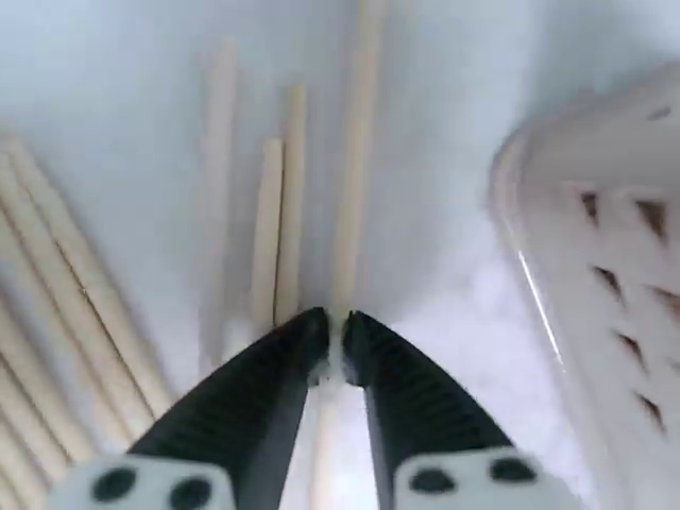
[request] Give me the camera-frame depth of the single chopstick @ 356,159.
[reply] 150 millimetres, roughly.
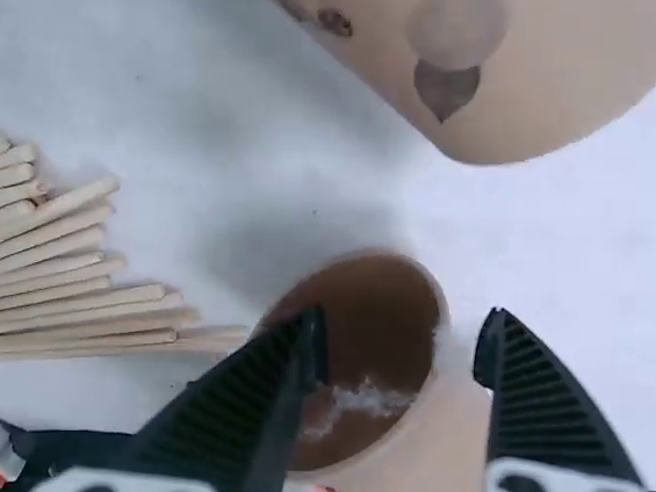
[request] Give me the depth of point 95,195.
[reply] 185 millimetres, roughly.
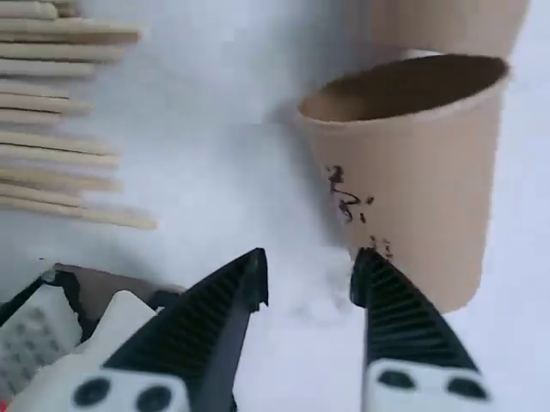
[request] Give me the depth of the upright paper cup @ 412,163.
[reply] 126 millimetres, roughly.
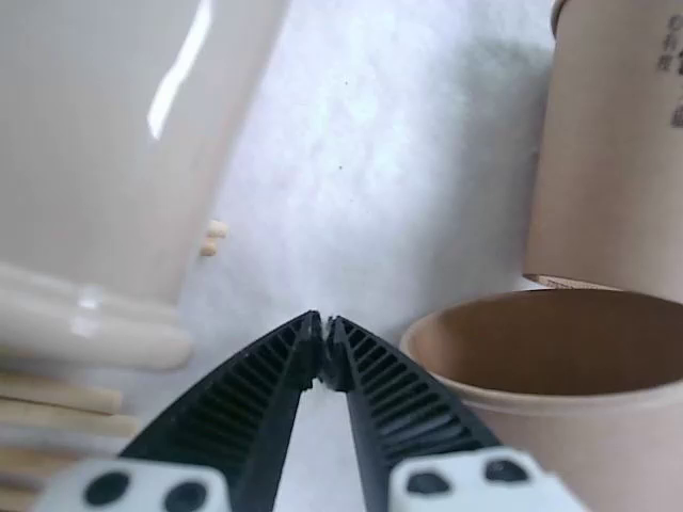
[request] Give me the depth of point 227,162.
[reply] 147 millimetres, roughly.
